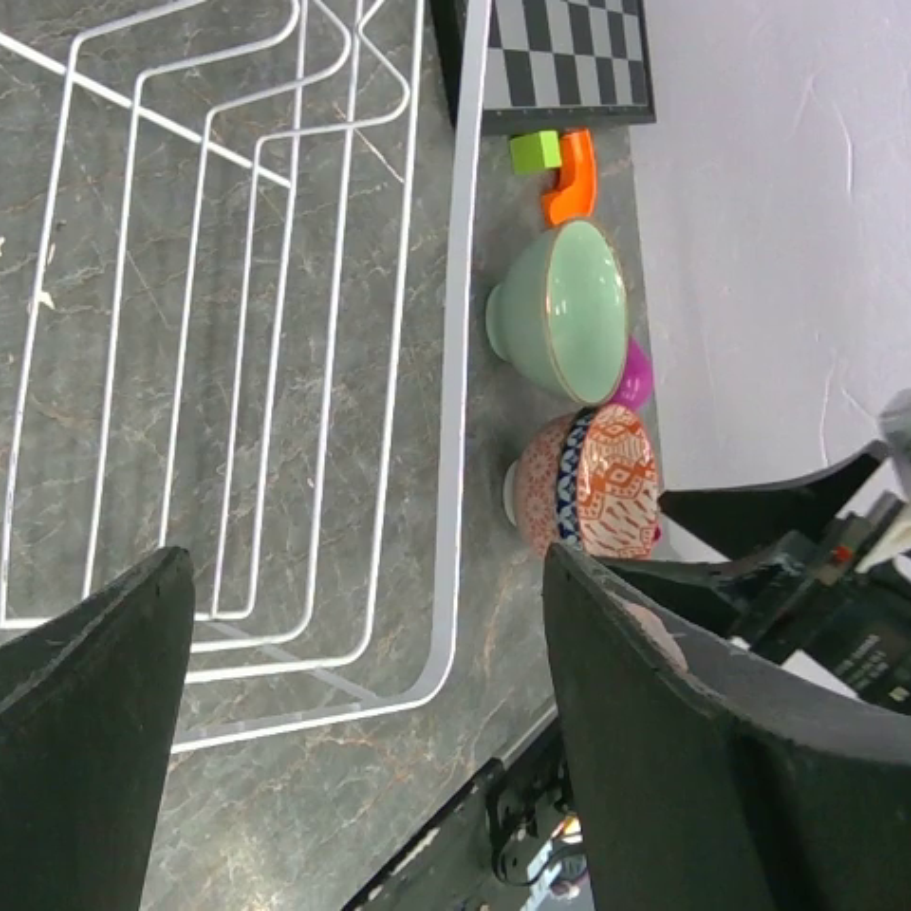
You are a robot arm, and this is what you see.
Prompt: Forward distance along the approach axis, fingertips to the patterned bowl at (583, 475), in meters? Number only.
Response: 0.222

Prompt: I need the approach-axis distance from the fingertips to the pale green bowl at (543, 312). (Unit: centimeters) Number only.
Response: 28.6

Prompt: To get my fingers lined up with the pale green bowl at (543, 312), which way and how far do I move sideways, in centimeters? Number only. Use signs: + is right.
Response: +10.1

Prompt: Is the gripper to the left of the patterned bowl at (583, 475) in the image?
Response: Yes.

